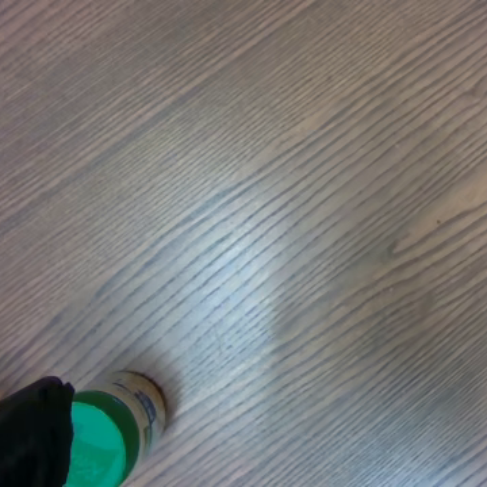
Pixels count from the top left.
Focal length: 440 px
### How far left or right, up or down, and forward or back must the fingertips move to reach the green cap at pixel (x=104, y=422), in inches? A rough figure will do. Number only. Count left and up and forward as positive.
(5, -5, 5)

